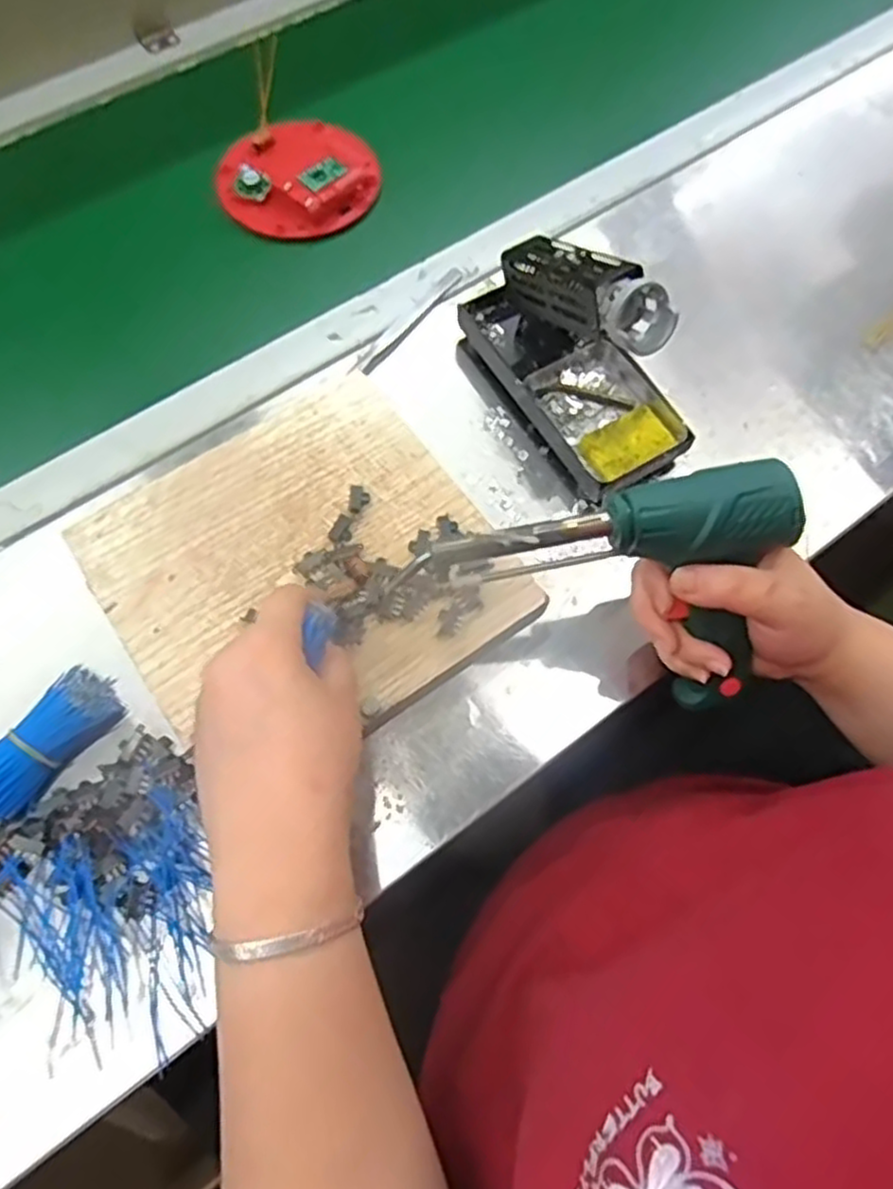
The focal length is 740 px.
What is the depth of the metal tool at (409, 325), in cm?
51.8
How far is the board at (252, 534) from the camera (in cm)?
43.5
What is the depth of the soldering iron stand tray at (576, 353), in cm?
44.9
